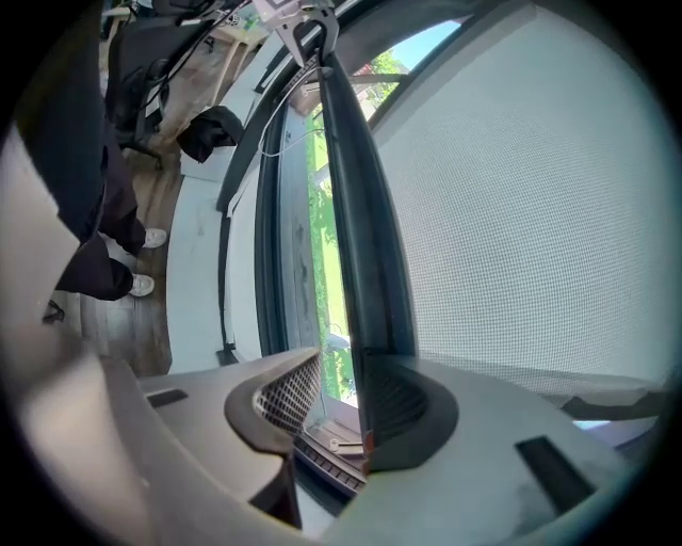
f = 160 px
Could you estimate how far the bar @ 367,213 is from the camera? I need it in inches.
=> roughly 5.1 in
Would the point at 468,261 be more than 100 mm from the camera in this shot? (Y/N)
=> Y
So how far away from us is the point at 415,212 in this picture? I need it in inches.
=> roughly 14.6 in
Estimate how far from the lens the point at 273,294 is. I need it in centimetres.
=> roughly 24.2 cm
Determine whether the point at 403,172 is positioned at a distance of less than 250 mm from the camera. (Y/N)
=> N
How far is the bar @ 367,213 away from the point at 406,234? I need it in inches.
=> roughly 12.3 in
